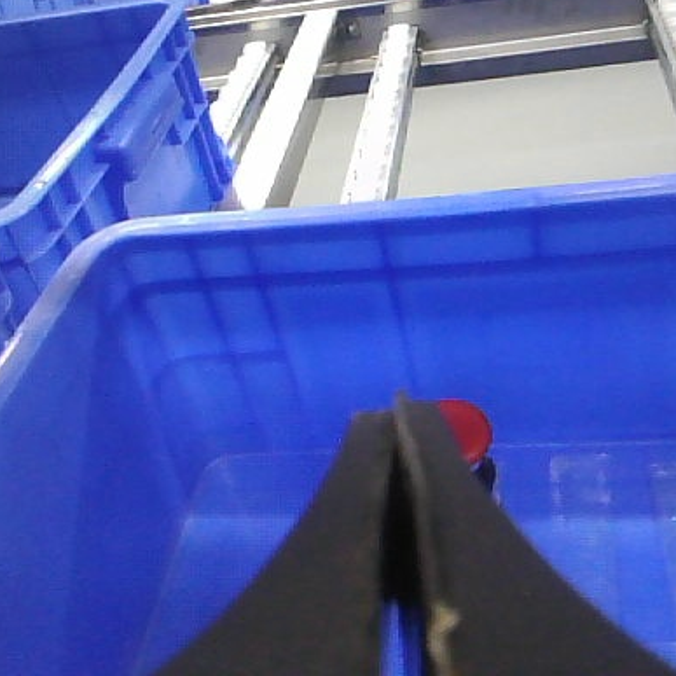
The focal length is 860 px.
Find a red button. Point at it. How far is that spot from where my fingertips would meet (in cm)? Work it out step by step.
Where the fingertips would meet: at (401, 472), depth ≈ 11.7 cm
Red button: at (467, 421), depth ≈ 38.8 cm
Forward = object depth − fingertip depth = 38.8 − 11.7 = 27.1 cm
Right of the fingertips ≈ 3.7 cm
Down from the fingertips ≈ 5.1 cm
Total distance = √(forward² + right² + down²) = √(27.1² + 3.7² + 5.1²) = 27.8 cm
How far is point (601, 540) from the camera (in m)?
0.41
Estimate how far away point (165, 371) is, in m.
0.45
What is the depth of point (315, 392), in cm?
45.6
